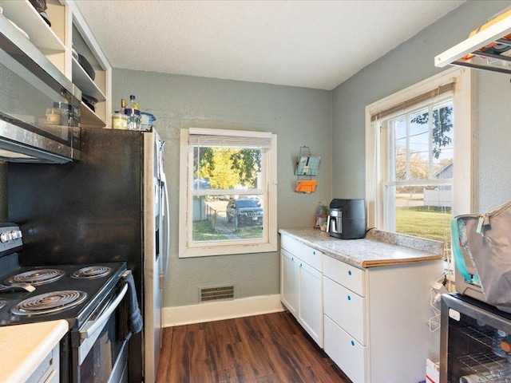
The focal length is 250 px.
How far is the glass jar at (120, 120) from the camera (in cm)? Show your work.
Endpoints: (118, 112), (118, 129)
True span ~ 12.2 cm
Span in the image = 129 - 112 = 17 px
Depth = focal length * true span / span in the image = 250 * 12.2 / 17 = 179.4 cm
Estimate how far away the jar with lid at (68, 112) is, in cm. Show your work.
Endpoints: (52, 107), (79, 107)
True span ~ 14.0 cm
Span in the image = 79 - 52 = 27 px
Depth = focal length * true span / span in the image = 250 * 14.0 / 27 = 129.6 cm
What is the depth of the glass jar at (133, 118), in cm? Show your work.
Endpoints: (132, 108), (132, 129)
True span ~ 15.5 cm
Span in the image = 129 - 108 = 21 px
Depth = focal length * true span / span in the image = 250 * 15.5 / 21 = 184.5 cm
